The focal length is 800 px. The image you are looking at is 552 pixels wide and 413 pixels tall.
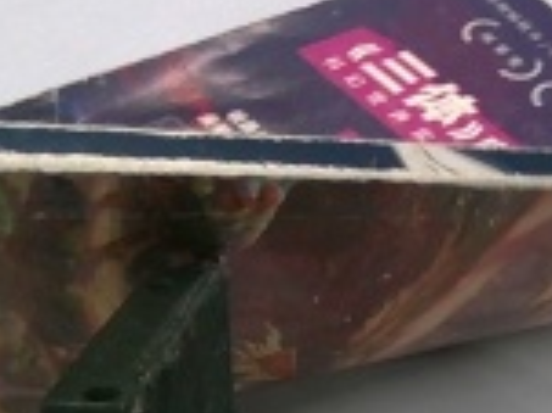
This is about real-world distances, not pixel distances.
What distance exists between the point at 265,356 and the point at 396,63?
141mm

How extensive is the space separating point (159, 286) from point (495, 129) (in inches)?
6.01

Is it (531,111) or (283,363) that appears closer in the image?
(283,363)

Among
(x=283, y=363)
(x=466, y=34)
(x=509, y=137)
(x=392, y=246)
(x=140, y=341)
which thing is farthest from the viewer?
(x=466, y=34)

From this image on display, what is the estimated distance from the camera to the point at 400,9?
25.6 centimetres

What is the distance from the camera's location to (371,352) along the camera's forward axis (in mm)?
139

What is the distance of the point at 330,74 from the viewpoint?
237mm

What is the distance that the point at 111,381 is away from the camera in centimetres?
6.9

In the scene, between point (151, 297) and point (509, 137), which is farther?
point (509, 137)

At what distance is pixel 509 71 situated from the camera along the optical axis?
234 millimetres

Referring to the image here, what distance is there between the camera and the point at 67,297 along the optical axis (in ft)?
0.310

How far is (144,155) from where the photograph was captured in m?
0.080

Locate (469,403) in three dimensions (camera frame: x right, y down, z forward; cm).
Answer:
(4.1, 4.1, 16.1)

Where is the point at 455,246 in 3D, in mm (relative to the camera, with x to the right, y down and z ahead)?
(24, 5, 103)

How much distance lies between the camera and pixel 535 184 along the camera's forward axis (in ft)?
0.313

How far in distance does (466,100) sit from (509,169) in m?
0.135

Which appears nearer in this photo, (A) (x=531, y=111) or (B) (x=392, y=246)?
(B) (x=392, y=246)

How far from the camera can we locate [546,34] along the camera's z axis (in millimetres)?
244

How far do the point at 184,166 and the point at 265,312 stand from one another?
3.0 cm

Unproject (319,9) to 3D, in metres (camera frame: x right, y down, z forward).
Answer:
(0.015, -0.062, 0.259)

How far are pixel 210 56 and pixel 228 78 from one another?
0.037 feet

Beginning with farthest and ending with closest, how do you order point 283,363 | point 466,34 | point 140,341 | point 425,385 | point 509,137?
point 466,34 → point 509,137 → point 425,385 → point 283,363 → point 140,341
